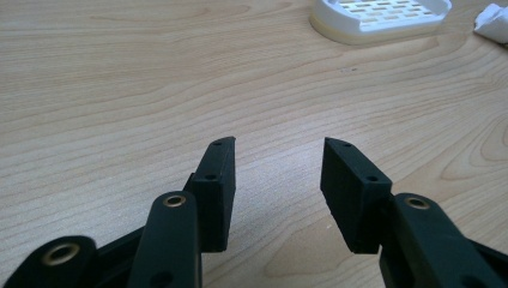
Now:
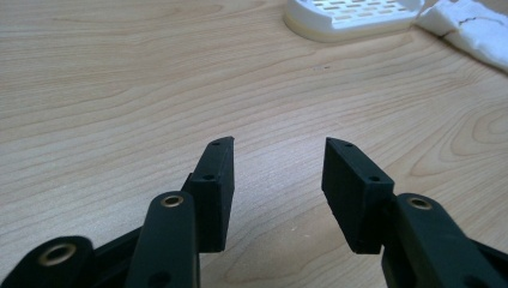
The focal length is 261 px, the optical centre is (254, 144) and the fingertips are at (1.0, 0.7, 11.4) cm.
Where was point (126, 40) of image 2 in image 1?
[159, 38]
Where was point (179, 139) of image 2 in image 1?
[214, 136]
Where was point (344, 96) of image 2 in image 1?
[372, 98]
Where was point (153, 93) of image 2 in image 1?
[188, 90]
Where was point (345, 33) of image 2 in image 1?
[372, 35]
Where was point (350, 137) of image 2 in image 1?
[379, 139]
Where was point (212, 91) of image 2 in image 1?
[244, 90]
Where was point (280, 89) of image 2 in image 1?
[310, 90]
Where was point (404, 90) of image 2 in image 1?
[431, 94]
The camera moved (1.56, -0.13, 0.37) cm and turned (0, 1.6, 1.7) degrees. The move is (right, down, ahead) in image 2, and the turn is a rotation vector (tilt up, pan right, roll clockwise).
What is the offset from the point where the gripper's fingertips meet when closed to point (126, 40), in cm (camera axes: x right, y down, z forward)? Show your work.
Match in image 1: (159, 38)
Lens distortion: small
Corrected for the turn = (159, 38) rotated by (0, -1.6, -1.7) degrees = (148, 40)
Disparity in x = 148 - 126 = 22 px
Pixels from centre = 148 - 254 = -106 px
Depth = (focal length * move right - pixels from centre * move ahead) / disparity = (261 * 1.56 - (-106) * 0.37) / 22 = (407.16 - (-39.22)) / 22 = 446.38 / 22 = 20.3 cm
Right of the camera = (x - centre x) * depth / focal length = (126 - 254) * 20.3 / 261 = -10.0 cm
Down from the camera = (y - centre y) * depth / focal length = (40 - 144) * 20.3 / 261 = -8.1 cm
From the fingertips = (right, down, depth) - fingertips = (-10.0, -8.1, 20.3) - (1.0, 0.7, 11.4) = (-11.0, -8.8, 8.9) cm
Between the fingers? no
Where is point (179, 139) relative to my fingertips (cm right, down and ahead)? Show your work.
Match in image 1: (214, 136)
Lens distortion: small
Corrected for the turn = (214, 136) rotated by (0, -1.6, -1.7) degrees = (206, 137)
Disparity in x = 206 - 179 = 27 px
Pixels from centre = 206 - 254 = -48 px
Depth = (focal length * move right - pixels from centre * move ahead) / disparity = (261 * 1.56 - (-48) * 0.37) / 27 = (407.16 - (-17.76)) / 27 = 424.92 / 27 = 15.7 cm
Right of the camera = (x - centre x) * depth / focal length = (179 - 254) * 15.7 / 261 = -4.5 cm
Down from the camera = (y - centre y) * depth / focal length = (139 - 144) * 15.7 / 261 = -0.3 cm
From the fingertips = (right, down, depth) - fingertips = (-4.5, -0.3, 15.7) - (1.0, 0.7, 11.4) = (-5.5, -1.0, 4.3) cm
Between the fingers? no
